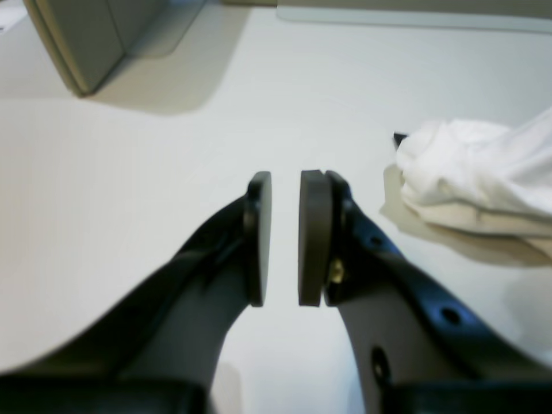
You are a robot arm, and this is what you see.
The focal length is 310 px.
> How far away from the viewer does the point at 399,25 sit? A rough figure will do.
roughly 532 mm
> What's the range from the camera to the point at 276,171? A rough figure will do.
roughly 313 mm
> I'm trying to figure out if the point at 508,263 or the point at 56,140 is closer to the camera. Which?
the point at 508,263
> Between the point at 413,230 and the point at 71,115, what's closest to the camera?
the point at 413,230
> Report the point-to-point distance between the point at 71,115 and the point at 508,263. A rough figure will do.
roughly 488 mm
> what is distance of the point at 53,271 to the camera
A rough figure will do.
roughly 264 mm
